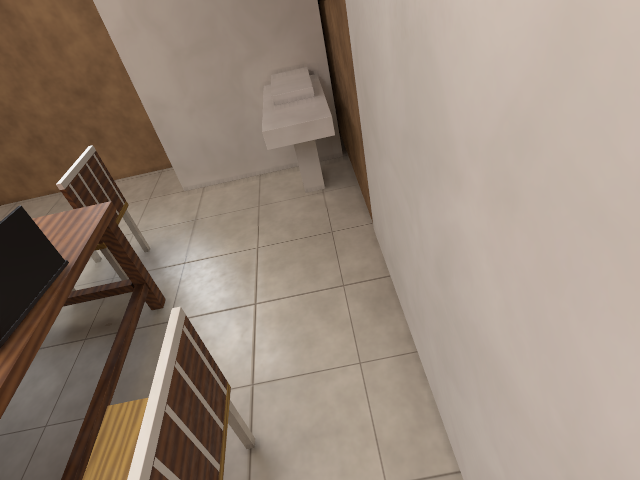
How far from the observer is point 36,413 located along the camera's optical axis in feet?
6.759

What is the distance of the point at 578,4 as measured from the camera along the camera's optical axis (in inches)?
12.76

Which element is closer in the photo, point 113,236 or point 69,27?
point 113,236

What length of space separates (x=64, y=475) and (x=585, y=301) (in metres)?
1.909

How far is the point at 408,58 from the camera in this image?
84.2 centimetres

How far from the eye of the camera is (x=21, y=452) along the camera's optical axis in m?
1.901

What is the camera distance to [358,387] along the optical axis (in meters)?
1.835

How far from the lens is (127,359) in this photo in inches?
87.80

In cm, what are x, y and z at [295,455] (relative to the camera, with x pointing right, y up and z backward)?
(-10.5, -92.0, -165.1)

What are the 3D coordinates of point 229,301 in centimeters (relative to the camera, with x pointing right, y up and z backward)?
(-57.1, -38.8, -244.0)

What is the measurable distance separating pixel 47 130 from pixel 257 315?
10.318ft

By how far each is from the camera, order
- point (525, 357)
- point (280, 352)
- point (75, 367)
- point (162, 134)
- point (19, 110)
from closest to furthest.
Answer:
1. point (525, 357)
2. point (280, 352)
3. point (75, 367)
4. point (162, 134)
5. point (19, 110)

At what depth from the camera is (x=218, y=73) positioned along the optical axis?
3.084 meters

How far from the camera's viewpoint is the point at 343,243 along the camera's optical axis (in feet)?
8.755

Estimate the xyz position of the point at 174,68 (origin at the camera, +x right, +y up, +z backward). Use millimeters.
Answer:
(-1140, 1343, -3028)

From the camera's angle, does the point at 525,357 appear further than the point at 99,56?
No

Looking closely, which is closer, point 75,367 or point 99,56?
point 75,367

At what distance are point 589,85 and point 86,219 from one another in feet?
7.281

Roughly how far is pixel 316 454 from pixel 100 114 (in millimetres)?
3678

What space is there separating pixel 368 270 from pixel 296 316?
0.538m

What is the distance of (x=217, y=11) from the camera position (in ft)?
9.265

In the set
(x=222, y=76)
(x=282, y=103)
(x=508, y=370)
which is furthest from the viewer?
(x=222, y=76)

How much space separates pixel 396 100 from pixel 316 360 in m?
1.399
